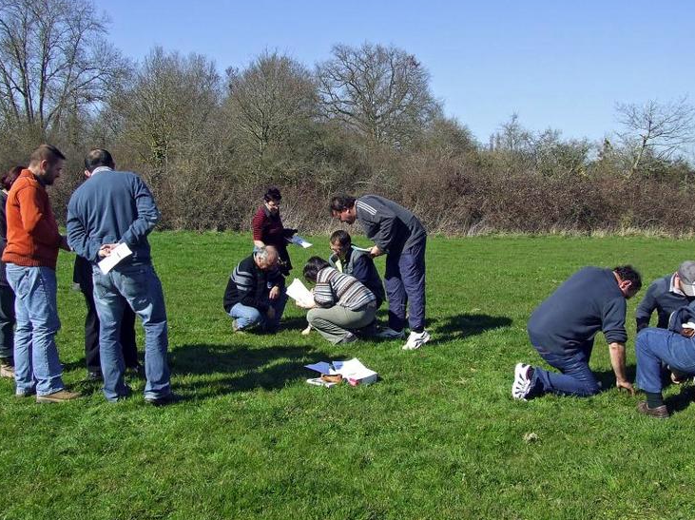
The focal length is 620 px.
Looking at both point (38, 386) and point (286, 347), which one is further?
point (286, 347)

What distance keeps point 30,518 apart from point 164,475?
2.57ft

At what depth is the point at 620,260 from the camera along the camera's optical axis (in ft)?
55.7

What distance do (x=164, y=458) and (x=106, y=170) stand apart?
2322mm

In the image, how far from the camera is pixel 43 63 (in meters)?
30.9

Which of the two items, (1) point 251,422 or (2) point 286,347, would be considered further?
(2) point 286,347

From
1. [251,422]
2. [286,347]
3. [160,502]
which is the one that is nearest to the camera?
[160,502]

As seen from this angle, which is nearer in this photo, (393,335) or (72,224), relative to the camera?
(72,224)

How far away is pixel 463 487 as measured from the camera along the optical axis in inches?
155

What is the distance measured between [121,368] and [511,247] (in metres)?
16.3

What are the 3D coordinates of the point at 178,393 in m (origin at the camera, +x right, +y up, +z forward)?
(-1.49, -1.17, 5.50)

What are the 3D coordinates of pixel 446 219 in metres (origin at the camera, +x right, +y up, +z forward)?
(4.01, 1.66, 25.23)

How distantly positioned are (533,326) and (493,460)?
1.76m

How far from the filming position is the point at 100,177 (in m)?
4.95

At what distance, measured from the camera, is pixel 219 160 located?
25.7 metres

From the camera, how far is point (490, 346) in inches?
291

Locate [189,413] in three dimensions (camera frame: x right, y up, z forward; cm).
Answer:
(-127, -124, 504)

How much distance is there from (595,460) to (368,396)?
78.8 inches

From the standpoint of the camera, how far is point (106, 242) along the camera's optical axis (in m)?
4.95

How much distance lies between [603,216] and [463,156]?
6775mm

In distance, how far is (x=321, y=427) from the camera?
4.84m

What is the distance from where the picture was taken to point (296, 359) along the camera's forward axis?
21.9 ft

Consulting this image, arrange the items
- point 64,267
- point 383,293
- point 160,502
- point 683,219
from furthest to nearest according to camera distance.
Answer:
point 683,219 → point 64,267 → point 383,293 → point 160,502
